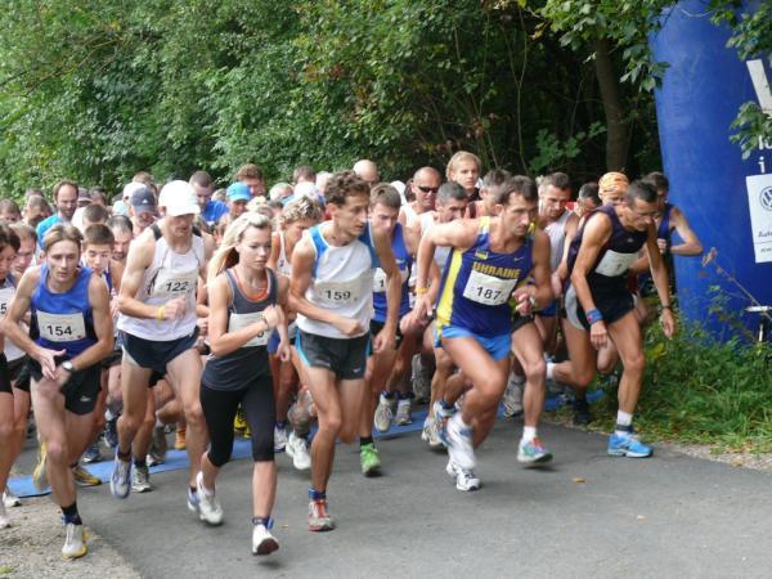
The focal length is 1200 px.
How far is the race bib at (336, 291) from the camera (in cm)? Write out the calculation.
Edge pixels: (317, 291), (363, 288)
Real span: about 26.8 cm
Span in the image = sqrt((363 - 317)^2 + (291 - 288)^2) = 46 px
Distance from the camera = focal length * real span / span in the image = 1200 * 26.8 / 46 = 699.1 cm
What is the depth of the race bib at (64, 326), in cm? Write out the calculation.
Edge pixels: (38, 326), (85, 328)
Real span: about 26.7 cm
Span in the image = sqrt((85 - 38)^2 + (328 - 326)^2) = 47 px
Distance from the camera = focal length * real span / span in the image = 1200 * 26.7 / 47 = 681.7 cm
